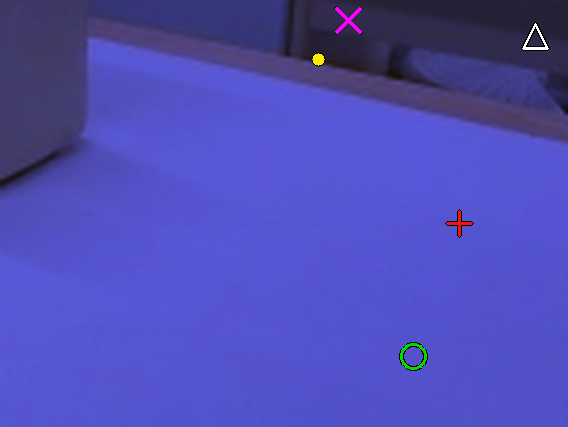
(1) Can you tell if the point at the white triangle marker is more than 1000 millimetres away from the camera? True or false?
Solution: true
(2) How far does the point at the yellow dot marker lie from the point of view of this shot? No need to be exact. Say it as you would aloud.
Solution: one thousand six hundred fifty-seven millimetres
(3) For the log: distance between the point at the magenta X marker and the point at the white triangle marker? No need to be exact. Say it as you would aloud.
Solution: three hundred fourteen millimetres
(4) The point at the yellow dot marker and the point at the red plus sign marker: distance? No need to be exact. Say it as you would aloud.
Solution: one thousand three hundred sixty millimetres
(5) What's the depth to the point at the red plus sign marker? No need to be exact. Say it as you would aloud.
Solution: three hundred thirty-two millimetres
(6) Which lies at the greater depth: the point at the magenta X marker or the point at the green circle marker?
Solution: the point at the magenta X marker
